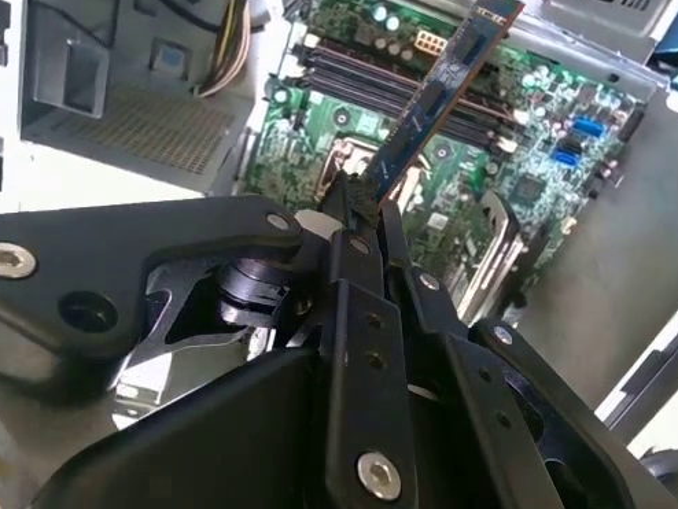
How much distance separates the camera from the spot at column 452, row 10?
13.5 in.
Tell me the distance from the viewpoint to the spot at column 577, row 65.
14.0 in.
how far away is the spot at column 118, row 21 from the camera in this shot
13.6 in.
